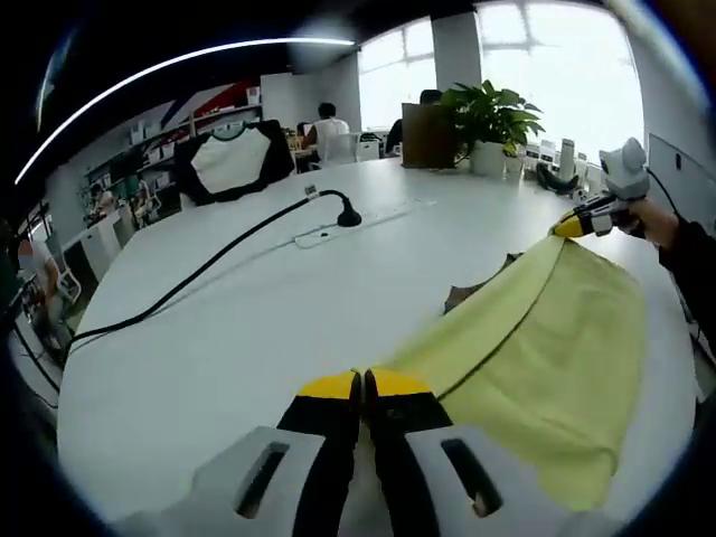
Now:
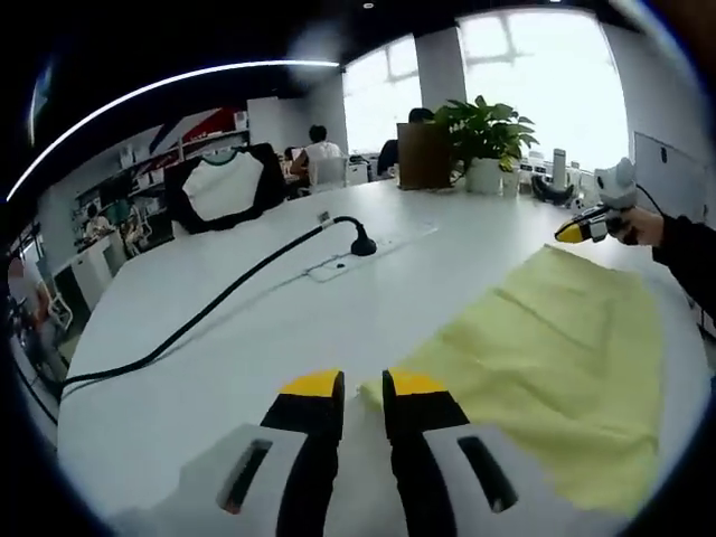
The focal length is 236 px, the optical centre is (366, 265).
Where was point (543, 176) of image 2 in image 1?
[549, 164]
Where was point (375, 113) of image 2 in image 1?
[389, 92]
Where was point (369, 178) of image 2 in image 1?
[380, 155]
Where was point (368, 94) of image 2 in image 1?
[383, 73]
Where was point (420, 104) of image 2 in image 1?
[434, 86]
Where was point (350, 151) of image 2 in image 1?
[363, 128]
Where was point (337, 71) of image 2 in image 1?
[352, 49]
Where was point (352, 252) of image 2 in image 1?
[338, 223]
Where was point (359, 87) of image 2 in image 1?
[374, 66]
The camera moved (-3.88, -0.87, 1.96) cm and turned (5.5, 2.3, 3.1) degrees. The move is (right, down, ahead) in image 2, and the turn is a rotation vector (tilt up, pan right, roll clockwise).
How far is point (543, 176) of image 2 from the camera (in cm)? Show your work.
Same point in image 1: (549, 164)
Lens distortion: too large to triangulate
Depth ≈ 69.9 cm
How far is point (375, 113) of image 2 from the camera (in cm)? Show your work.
Same point in image 1: (389, 92)
Lens distortion: too large to triangulate
Depth ≈ 310.6 cm
